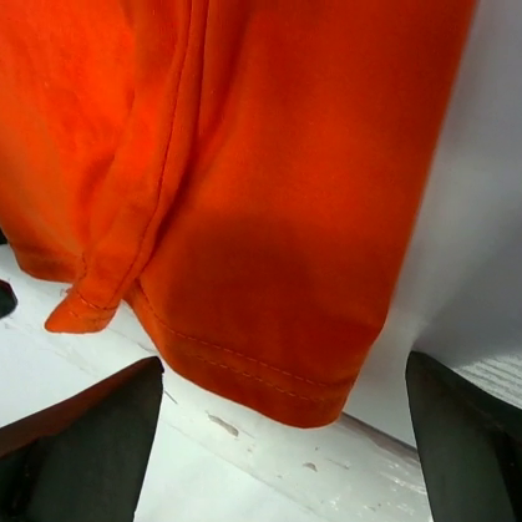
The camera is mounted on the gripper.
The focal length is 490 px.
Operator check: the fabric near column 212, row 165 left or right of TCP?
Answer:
Left.
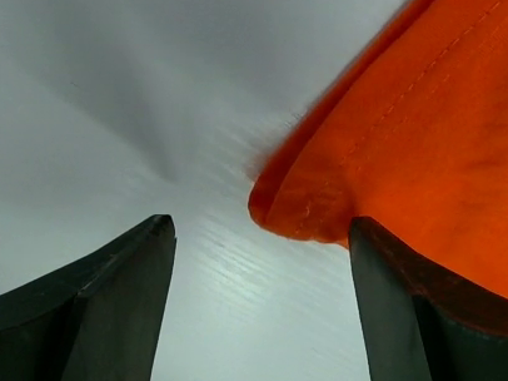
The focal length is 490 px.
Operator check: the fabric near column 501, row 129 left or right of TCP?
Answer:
Right.
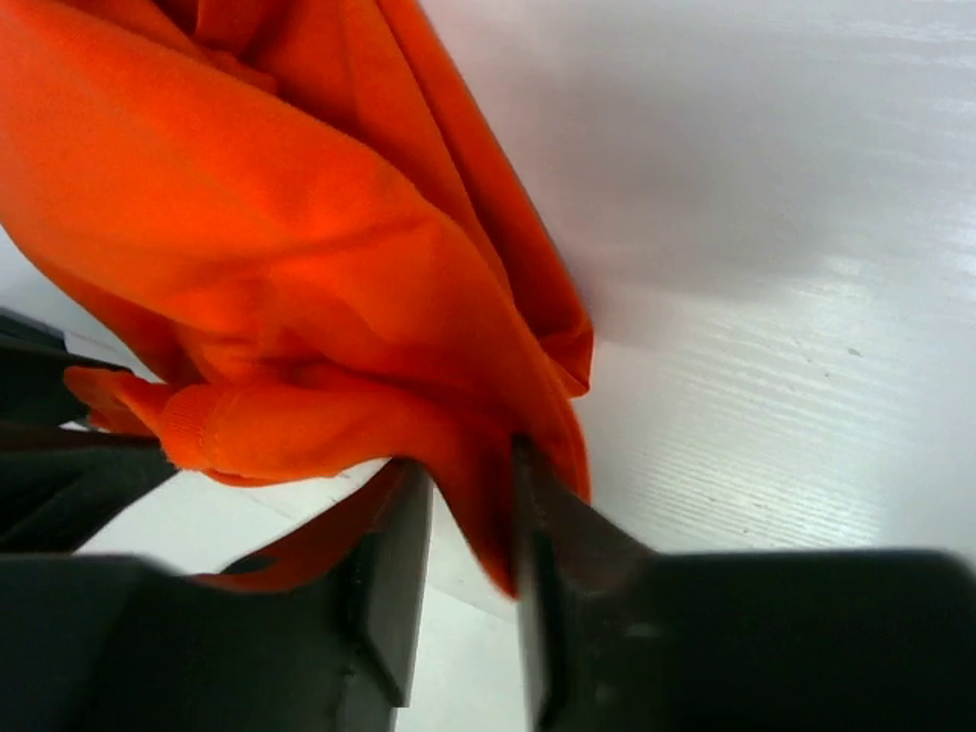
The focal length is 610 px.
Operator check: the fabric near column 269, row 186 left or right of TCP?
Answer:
Left.
